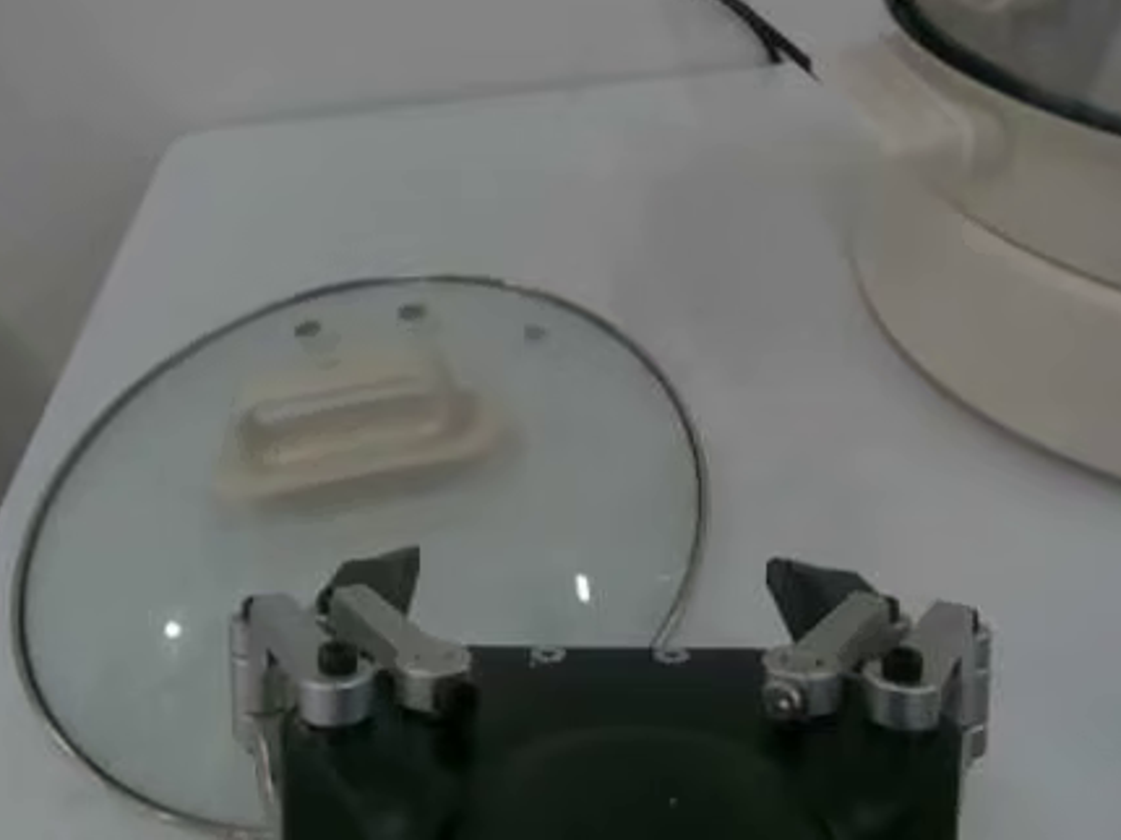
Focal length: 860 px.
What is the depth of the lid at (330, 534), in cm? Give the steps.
Real size ≈ 27.5 cm
Endpoints: (25, 677), (663, 380)
Size in pixels = √((663 - 25)² + (677 - 380)²) = 704 px
Depth = focal length · real size / size in pixels = 860 · 27.5 / 704 = 33.6 cm
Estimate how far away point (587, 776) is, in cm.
12.8
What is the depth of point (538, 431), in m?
0.37
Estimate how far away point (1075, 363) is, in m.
0.33
